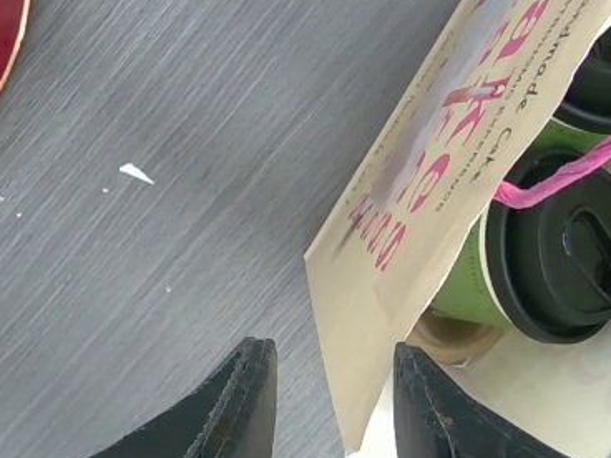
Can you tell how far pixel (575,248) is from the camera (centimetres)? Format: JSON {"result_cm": 27.0}
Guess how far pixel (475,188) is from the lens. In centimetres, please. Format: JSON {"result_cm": 14.4}
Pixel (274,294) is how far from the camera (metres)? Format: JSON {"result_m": 0.425}
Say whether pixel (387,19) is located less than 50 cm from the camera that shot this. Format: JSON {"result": true}
